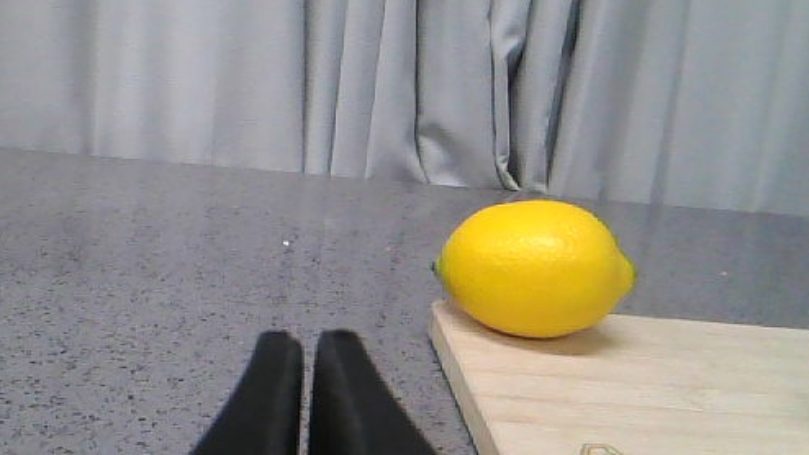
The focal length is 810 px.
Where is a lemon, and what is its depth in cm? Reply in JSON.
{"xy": [534, 265], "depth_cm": 37.2}
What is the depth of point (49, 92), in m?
0.728
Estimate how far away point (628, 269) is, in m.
0.386
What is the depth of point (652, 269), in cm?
58.8
